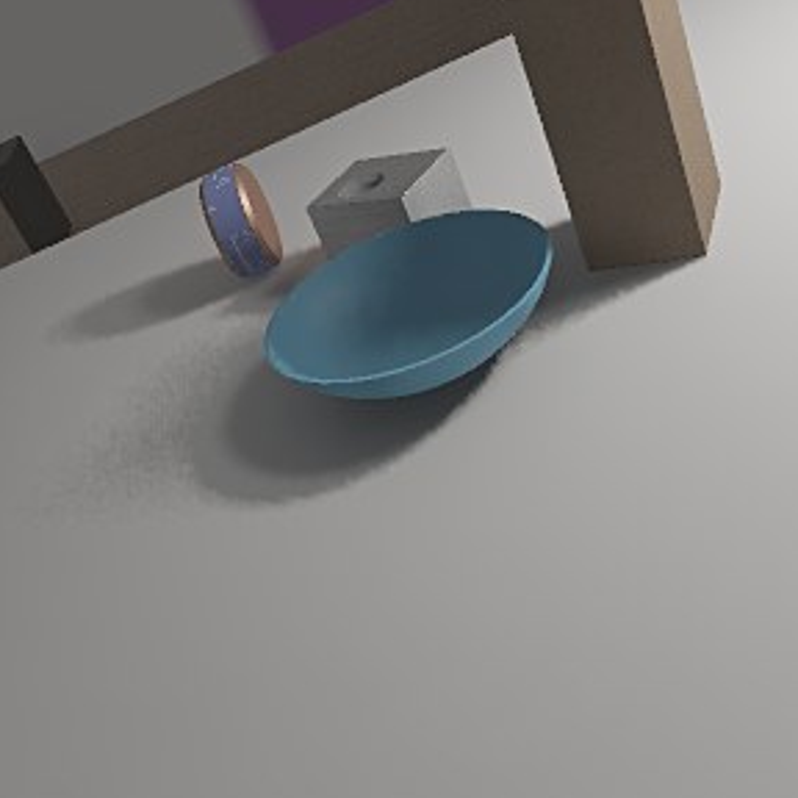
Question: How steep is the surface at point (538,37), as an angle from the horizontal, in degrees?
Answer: Roughly 90°

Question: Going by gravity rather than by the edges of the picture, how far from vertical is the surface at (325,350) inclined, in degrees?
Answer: Roughly 52°

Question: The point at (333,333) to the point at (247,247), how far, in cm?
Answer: Roughly 14.9 cm

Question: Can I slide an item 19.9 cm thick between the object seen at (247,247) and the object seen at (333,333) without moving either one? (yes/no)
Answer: No

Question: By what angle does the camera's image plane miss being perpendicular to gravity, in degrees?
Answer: Roughly 58°

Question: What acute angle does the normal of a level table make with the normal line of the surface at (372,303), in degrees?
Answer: Roughly 37°

